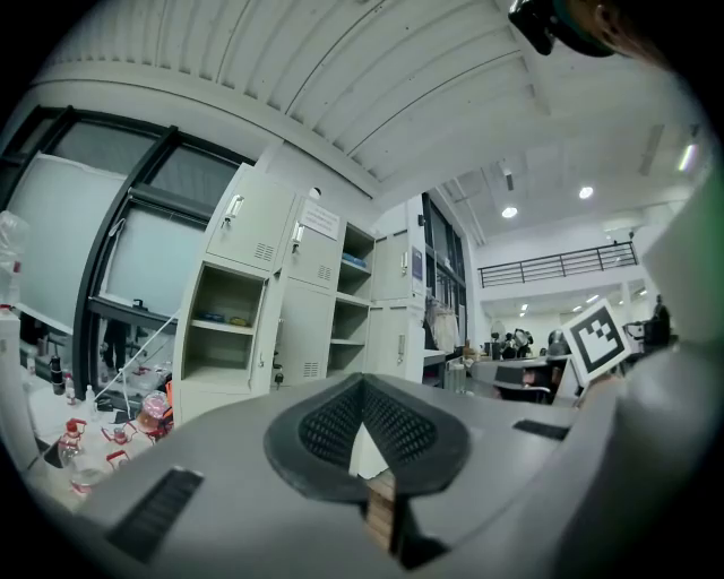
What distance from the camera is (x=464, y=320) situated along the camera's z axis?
474.8cm

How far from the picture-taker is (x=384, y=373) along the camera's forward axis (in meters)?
0.83

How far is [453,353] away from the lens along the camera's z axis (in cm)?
268.6

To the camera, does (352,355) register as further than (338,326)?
No

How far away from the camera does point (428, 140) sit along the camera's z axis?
123.9cm

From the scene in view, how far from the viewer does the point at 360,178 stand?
1.63m

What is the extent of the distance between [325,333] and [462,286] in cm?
522.3

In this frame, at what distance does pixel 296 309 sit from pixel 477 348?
5.68m

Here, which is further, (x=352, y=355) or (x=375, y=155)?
(x=375, y=155)

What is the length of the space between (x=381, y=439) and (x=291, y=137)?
190.5 centimetres

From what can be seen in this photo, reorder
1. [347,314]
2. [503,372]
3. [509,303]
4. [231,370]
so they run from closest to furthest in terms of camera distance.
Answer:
[503,372] → [231,370] → [347,314] → [509,303]

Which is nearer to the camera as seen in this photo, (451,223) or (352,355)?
(352,355)

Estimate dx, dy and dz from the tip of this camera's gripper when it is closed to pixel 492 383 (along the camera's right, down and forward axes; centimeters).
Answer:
(15.1, 5.9, 5.1)

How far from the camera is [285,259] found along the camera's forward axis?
0.69 m

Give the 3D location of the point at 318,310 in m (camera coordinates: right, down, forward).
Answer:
(-0.195, 0.091, 0.771)

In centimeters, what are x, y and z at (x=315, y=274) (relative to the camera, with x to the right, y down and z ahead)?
(-21.4, -7.7, 78.1)

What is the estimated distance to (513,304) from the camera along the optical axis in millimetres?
4799

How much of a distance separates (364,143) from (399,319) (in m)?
1.68

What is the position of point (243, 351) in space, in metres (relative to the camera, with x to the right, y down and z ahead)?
(-0.671, 0.348, 0.843)

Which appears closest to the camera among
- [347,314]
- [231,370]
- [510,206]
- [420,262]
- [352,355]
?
[231,370]

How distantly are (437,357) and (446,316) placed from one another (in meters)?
1.33

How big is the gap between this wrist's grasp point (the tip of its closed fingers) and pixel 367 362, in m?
0.89

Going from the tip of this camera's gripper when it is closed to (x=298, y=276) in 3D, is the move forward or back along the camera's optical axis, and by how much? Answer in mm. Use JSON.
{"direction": "forward", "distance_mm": 613}

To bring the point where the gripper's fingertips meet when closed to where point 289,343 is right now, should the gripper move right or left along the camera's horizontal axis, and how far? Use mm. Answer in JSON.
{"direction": "left", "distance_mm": 303}

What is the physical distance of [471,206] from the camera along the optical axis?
4494mm

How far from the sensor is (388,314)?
2.973 ft

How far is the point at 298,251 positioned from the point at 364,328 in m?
0.60
